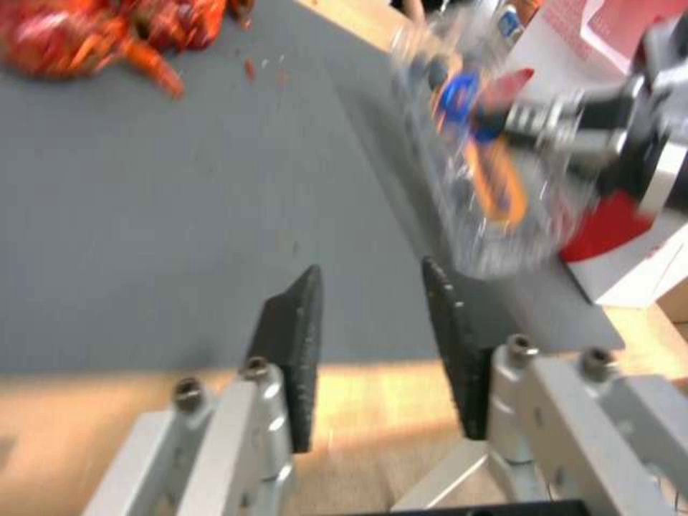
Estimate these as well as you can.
How far from the camera would you say the container at (480, 178) is?
Answer: Approx. 28.1 cm.
Which is nearest the camera out of pixel (8, 468) and pixel (618, 104)?
Answer: Pixel (8, 468).
Is distance camera to pixel (118, 424) smaller than 22 cm? (yes/no)
Answer: Yes.
What is the distance between the camera and pixel (354, 173)?
Answer: Approx. 28.6 cm.
How far from the camera would you say pixel (301, 47) is?
Answer: Approx. 36.4 cm.
Please identify which of pixel (635, 193) and pixel (223, 287) is nearest the camera.
Answer: Pixel (223, 287).
